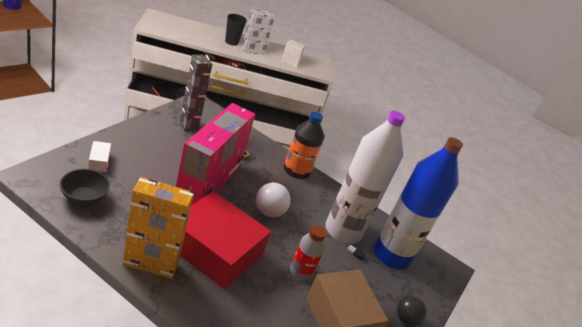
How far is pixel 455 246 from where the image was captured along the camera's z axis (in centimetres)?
228.2

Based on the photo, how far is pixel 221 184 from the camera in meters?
1.20

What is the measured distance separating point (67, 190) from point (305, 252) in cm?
48.0

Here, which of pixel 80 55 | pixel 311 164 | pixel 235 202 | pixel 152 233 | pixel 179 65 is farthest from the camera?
pixel 80 55

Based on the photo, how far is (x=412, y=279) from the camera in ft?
3.76

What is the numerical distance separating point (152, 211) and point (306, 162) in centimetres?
48.2

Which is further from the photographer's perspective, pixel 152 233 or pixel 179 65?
pixel 179 65

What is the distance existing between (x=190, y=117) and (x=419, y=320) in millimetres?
698

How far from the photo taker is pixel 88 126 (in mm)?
2237

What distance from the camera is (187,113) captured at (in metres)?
1.30

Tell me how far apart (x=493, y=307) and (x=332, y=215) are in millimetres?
1194

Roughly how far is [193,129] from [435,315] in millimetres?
705

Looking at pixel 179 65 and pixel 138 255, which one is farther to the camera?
pixel 179 65

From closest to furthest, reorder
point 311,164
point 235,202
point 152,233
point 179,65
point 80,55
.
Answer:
point 152,233
point 235,202
point 311,164
point 179,65
point 80,55

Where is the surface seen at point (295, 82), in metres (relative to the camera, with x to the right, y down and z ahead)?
(0.018, -0.343, 2.277)

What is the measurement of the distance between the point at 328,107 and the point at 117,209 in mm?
1962

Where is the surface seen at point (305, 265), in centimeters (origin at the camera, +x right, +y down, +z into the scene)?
(2.8, 19.6, 103.5)

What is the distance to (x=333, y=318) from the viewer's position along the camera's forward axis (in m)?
0.93

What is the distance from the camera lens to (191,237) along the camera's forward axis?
982mm

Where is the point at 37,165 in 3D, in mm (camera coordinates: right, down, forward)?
(-518, 3, 1105)

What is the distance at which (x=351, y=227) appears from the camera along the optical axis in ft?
3.77

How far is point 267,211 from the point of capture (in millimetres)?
1137
